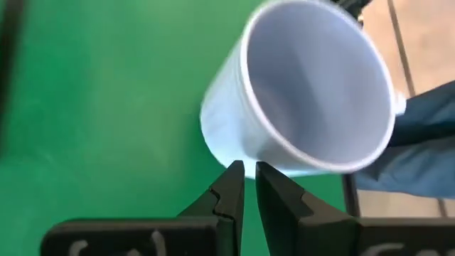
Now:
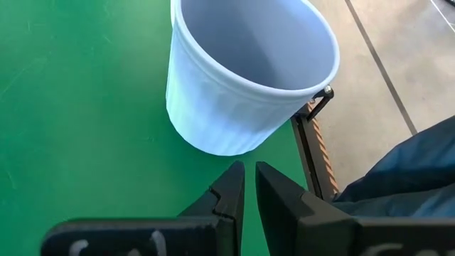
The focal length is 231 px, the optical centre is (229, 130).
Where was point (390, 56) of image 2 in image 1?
[409, 15]
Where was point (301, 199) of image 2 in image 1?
on the gripper
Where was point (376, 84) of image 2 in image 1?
[387, 44]
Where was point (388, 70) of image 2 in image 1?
[403, 30]
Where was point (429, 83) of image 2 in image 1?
[442, 49]
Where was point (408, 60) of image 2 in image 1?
[426, 21]
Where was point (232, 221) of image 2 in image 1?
on the gripper
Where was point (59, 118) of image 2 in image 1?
[136, 12]
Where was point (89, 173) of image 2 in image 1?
[163, 60]
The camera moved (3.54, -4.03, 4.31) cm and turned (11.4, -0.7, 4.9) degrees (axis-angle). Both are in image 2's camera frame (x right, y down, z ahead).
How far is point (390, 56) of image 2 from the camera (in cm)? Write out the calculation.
In image 1: (409, 15)
Lens distortion: small
Without the rotation = (409, 15) rotated by (-11.4, 0.7, -4.9) degrees = (391, 53)
Parallax in y = 53 - 56 = -3 px, too small to triangulate
Depth by eye ~ 215.0 cm
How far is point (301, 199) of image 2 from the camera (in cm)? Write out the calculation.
In image 1: it moves with the camera, so can't triangulate
Depth by eye ~ 6.8 cm
